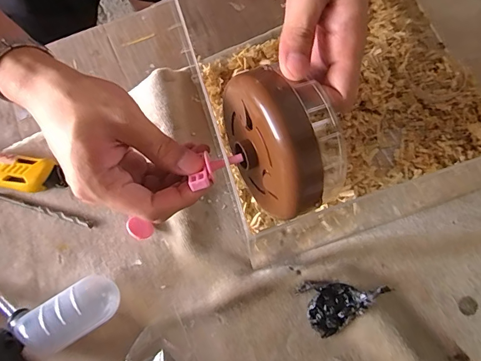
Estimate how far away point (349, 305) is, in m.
0.296
